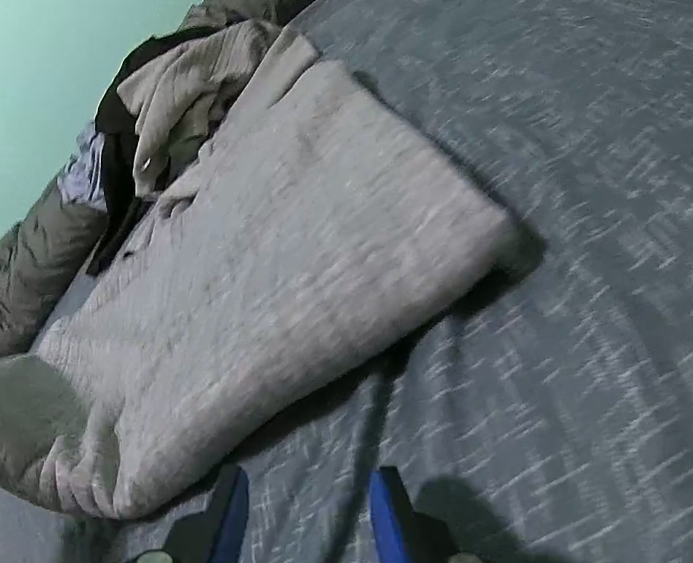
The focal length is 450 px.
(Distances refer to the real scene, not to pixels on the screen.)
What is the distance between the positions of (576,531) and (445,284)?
90 millimetres

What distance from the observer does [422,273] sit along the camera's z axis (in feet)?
0.509

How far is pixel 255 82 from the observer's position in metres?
0.591

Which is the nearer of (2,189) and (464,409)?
(464,409)

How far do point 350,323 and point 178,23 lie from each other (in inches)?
45.05

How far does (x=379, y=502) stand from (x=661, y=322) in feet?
0.300

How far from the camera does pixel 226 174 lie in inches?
14.79

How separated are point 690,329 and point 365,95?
0.241 metres

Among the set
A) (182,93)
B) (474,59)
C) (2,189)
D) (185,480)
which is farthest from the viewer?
(2,189)

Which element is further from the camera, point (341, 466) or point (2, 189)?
point (2, 189)

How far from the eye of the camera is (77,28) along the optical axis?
896 millimetres

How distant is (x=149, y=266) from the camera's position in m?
0.439

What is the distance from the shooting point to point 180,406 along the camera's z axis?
20.6cm

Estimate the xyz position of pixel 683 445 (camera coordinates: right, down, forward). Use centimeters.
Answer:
(8.0, 3.3, 7.8)

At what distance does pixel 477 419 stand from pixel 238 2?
2.665ft

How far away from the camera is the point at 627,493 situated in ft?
0.265

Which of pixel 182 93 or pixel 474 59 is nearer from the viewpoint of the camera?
pixel 474 59

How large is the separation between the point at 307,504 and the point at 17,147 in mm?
1383

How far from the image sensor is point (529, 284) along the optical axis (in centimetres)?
14.6

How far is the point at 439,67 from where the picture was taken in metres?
0.278

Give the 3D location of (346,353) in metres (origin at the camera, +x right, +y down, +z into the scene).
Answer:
(0.000, 0.027, 0.167)

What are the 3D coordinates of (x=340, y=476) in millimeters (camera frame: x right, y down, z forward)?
(-2, 71, 154)

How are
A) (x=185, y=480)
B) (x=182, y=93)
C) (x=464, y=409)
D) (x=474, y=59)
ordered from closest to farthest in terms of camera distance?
(x=464, y=409), (x=185, y=480), (x=474, y=59), (x=182, y=93)
